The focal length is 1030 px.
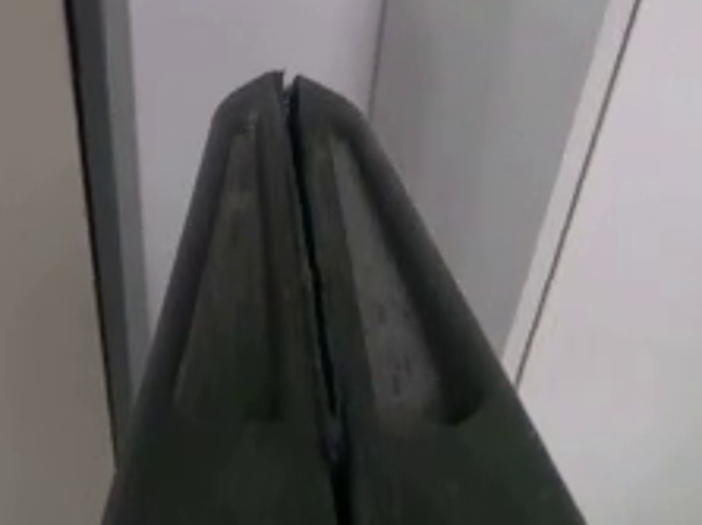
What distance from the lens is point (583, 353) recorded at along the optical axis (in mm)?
477

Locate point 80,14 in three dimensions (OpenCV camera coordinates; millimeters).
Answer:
(-85, -78, 311)

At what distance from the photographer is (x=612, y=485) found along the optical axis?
0.569 metres

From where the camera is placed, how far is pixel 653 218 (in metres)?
0.418

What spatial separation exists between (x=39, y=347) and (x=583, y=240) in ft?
0.737

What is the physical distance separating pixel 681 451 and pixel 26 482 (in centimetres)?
32.5

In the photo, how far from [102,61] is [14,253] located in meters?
0.094

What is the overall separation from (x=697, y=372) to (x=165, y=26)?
0.361 metres

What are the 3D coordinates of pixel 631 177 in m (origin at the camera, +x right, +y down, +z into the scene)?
(0.103, -0.033, 0.398)

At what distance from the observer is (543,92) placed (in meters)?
0.398

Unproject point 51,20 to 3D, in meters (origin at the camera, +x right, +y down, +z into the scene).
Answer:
(-0.094, -0.076, 0.309)

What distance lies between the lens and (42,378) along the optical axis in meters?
0.436

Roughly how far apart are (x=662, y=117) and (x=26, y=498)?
340mm

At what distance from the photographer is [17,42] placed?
31.2 cm

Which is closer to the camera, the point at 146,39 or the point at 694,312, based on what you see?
the point at 694,312

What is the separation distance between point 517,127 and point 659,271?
8.3 cm

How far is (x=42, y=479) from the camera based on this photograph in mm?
492

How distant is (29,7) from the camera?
0.304 m

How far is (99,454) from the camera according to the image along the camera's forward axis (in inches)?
19.07
